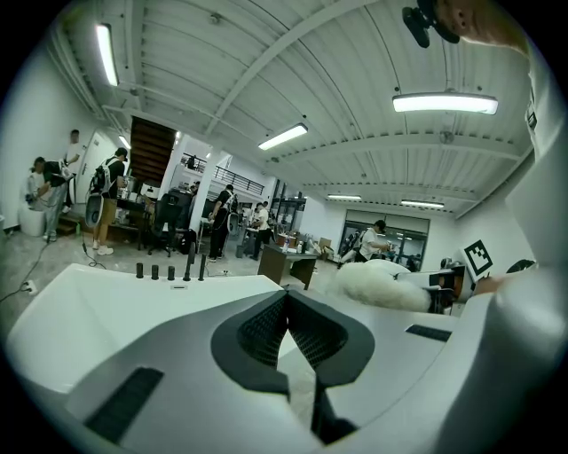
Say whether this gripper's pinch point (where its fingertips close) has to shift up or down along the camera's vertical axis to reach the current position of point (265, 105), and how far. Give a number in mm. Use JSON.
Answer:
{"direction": "up", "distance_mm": 1964}

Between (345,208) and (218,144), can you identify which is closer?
(218,144)

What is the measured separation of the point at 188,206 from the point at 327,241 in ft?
15.38

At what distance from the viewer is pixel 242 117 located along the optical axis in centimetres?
200.8

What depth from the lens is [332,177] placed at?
379.6 centimetres

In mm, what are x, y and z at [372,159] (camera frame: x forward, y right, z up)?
(2366, 1832, 1416)

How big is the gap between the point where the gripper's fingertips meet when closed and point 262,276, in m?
1.17

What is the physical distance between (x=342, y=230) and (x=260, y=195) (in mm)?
3677

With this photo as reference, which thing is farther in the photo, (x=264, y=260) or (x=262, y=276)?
(x=264, y=260)

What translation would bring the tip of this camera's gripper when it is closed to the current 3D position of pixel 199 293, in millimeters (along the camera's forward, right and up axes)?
(639, -583, -396)

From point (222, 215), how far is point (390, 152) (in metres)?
3.50

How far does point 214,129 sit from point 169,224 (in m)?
2.26

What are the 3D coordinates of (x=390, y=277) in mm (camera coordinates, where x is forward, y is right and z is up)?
(182, 175, -87)

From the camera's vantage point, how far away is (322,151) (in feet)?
8.14

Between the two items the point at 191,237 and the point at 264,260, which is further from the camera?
the point at 191,237

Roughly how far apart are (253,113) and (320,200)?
3788 mm

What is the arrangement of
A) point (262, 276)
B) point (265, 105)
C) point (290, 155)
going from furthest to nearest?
1. point (290, 155)
2. point (265, 105)
3. point (262, 276)

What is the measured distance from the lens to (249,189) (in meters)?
5.61

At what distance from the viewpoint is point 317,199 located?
499.8 cm

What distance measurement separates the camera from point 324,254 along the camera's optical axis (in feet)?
16.93

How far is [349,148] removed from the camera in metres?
2.09

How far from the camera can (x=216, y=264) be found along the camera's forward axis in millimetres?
2391

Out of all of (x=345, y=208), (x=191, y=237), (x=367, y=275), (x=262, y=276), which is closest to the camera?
(x=367, y=275)

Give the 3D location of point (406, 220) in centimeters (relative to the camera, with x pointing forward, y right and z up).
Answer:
(415.7, 466.9, 22.1)

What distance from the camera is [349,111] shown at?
144.6 centimetres

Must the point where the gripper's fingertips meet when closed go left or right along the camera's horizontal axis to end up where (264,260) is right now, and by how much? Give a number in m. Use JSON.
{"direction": "left", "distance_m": 0.311}

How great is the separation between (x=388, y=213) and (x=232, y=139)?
226.65 inches
